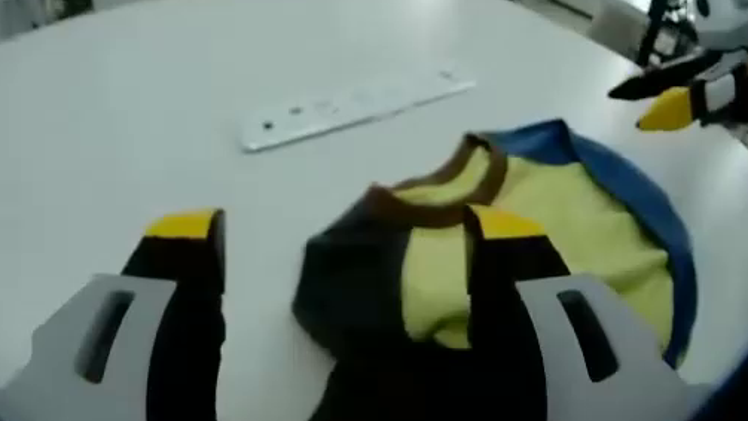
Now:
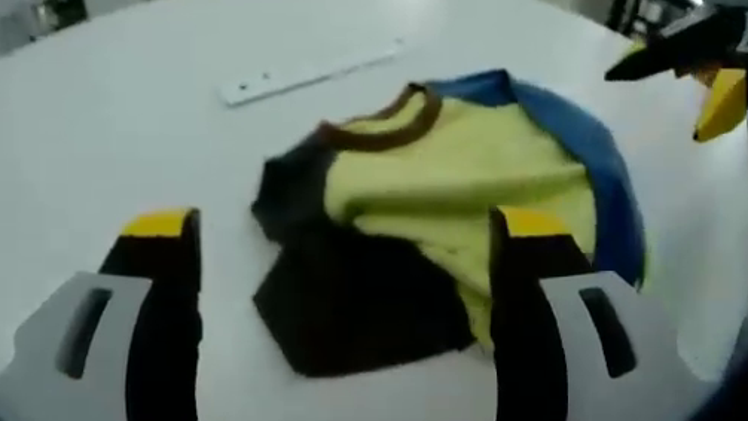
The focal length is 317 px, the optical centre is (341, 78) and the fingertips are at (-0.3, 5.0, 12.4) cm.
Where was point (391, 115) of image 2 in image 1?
[452, 178]
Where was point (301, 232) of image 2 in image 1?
[359, 344]
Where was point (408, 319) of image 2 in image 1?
out of view
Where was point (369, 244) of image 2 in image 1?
[449, 356]
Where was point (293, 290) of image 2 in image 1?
[355, 412]
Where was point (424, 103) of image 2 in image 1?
[488, 163]
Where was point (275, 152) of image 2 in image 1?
[319, 228]
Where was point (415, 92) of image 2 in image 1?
[475, 148]
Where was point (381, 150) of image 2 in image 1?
[445, 226]
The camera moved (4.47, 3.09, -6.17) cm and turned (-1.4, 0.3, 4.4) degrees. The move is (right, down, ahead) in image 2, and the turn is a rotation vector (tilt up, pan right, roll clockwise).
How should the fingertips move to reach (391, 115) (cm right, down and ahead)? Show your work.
Match in image 1: (452, 178)
Lens distortion: too large to triangulate
Estimated depth ~ 30.0 cm
Right of the camera = (x - centre x) * depth / focal length = (391 - 341) * 30.0 / 317 = 4.7 cm
Down from the camera = (y - centre y) * depth / focal length = (115 - 78) * 30.0 / 317 = 3.5 cm
From the fingertips = (right, down, depth) - fingertips = (4.7, 3.5, 30.0) - (-0.3, 5.0, 12.4) = (5.0, -1.5, 17.6) cm
Is that point where the fingertips would close? no
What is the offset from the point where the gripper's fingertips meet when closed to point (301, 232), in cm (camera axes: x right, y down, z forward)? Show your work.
Match in image 1: (359, 344)
Lens distortion: too large to triangulate
Estimated depth ~ 17.0 cm
Right of the camera ~ -2.4 cm
Down from the camera ~ 9.1 cm
From the fingertips = (right, down, depth) - fingertips = (-2.4, 9.1, 17.0) - (-0.3, 5.0, 12.4) = (-2.1, 4.1, 4.6) cm
Is that point where the fingertips would close? no
